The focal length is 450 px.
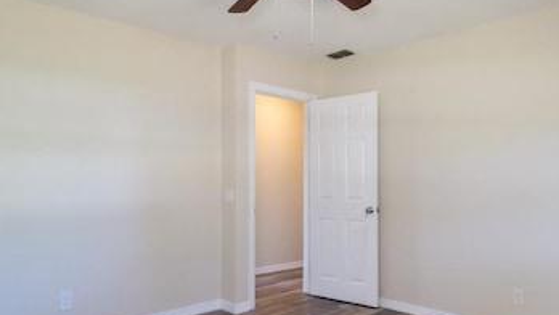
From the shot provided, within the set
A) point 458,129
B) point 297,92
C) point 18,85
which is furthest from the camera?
point 297,92

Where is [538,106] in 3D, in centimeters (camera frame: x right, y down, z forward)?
(190, -36, 334)

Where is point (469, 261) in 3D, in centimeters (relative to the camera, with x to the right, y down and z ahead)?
(155, 85, 362)

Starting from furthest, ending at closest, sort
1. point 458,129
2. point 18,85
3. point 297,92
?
point 297,92 > point 458,129 > point 18,85

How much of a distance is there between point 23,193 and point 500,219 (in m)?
3.51

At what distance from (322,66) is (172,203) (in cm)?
214

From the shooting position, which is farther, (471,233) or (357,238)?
(357,238)

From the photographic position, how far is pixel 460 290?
12.0ft

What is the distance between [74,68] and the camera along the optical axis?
3.39 meters

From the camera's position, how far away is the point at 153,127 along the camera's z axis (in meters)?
3.79

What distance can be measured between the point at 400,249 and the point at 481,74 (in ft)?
5.39

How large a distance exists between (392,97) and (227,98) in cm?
154

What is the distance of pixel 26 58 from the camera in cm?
318

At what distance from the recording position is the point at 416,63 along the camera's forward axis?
407 centimetres

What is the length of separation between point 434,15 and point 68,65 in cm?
274

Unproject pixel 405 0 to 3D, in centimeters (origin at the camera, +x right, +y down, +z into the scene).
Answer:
(87, -107, 320)

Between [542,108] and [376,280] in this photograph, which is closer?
[542,108]

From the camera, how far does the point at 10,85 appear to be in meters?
3.09

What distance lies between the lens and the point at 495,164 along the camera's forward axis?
353 cm

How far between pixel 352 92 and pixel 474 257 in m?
1.95

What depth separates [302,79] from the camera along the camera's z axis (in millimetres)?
4679

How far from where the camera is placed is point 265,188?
6048 millimetres
